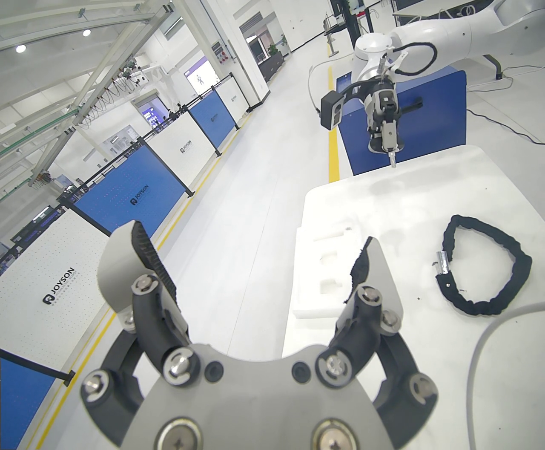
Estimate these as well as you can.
If I'm looking through this camera, how far away is the point at (64,179) in m? Number only.
5.31
Depth reading at the point at (75,113) in m? Number only.
5.39
How far off is the point at (75,113) from the point at (127,64) in m? Number only.
2.05
